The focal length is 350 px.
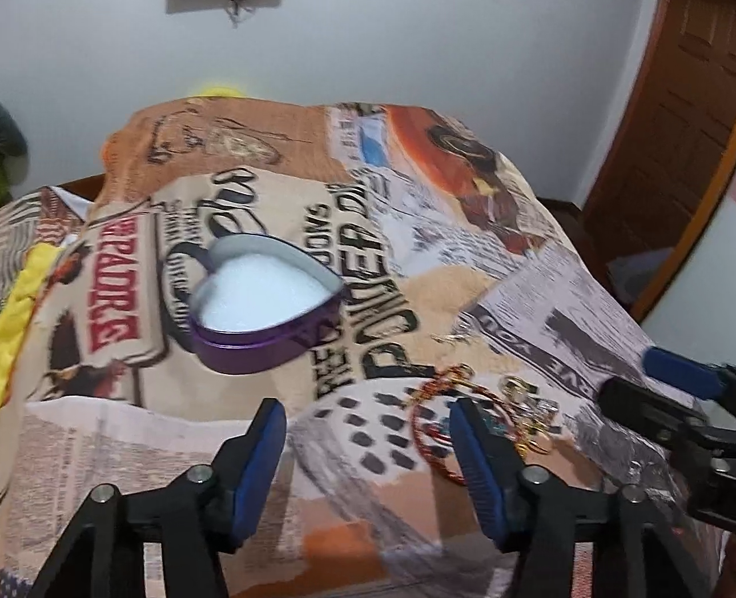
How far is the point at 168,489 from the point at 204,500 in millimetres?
10

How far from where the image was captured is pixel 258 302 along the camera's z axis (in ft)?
0.70

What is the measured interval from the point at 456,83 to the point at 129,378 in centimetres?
159.7

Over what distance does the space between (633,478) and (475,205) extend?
1.672 feet

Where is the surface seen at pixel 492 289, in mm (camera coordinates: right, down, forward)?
(103, -8, 278)

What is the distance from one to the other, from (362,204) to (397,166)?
1.013 feet

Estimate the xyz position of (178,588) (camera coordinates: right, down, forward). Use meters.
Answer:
(-0.033, 0.050, 0.038)

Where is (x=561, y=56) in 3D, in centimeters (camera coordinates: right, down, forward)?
(96.1, -123.1, 124.4)

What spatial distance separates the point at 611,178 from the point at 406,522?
2.25 metres

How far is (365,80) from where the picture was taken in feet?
3.97

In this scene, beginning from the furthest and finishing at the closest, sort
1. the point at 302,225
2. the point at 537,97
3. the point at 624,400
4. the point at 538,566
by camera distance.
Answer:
the point at 537,97 → the point at 302,225 → the point at 624,400 → the point at 538,566

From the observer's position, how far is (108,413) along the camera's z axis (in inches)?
5.38

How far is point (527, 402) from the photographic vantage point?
177 millimetres

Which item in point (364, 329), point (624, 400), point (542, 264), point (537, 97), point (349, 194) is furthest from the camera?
point (537, 97)

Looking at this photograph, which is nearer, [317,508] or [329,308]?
[317,508]

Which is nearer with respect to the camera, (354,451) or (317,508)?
(317,508)

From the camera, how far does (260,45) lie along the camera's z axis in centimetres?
99.0

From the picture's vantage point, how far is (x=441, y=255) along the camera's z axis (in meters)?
0.29

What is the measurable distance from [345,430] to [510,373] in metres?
0.11

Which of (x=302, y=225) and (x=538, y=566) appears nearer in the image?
(x=538, y=566)

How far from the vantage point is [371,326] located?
222mm

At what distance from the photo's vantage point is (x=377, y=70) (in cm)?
118.8

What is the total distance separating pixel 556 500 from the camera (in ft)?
0.20
